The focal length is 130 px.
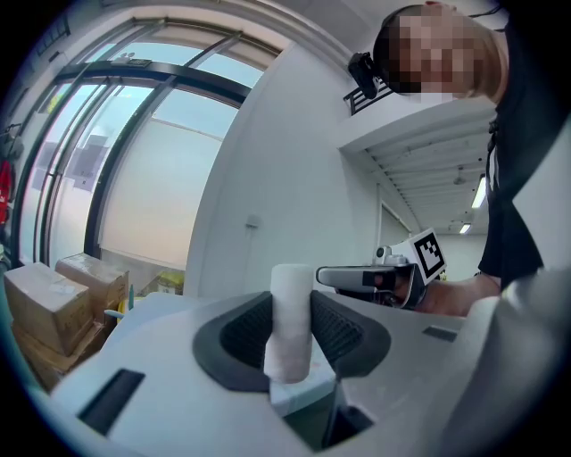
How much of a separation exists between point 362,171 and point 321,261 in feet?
4.424

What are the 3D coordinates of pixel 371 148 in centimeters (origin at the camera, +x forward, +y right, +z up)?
(144.0, 110.2, 104.1)

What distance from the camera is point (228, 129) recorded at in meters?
0.805

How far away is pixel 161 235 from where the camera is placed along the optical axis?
0.858m

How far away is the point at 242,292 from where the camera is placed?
86.9 centimetres

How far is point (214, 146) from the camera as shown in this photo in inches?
40.95

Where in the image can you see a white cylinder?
(290, 321)

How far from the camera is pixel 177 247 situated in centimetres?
92.5

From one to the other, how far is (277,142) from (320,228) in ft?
2.763

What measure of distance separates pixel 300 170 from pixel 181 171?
1.026m

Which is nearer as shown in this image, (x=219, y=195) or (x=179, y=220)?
(x=219, y=195)

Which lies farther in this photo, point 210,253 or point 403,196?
point 403,196

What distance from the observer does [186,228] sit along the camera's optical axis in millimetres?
956

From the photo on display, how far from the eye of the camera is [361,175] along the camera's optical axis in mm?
1604

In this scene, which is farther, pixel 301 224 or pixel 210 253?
pixel 301 224

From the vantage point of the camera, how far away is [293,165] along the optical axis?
107.7 centimetres

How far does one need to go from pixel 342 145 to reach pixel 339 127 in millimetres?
307

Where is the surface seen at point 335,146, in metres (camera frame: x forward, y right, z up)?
(1.356, 0.557, 0.932)
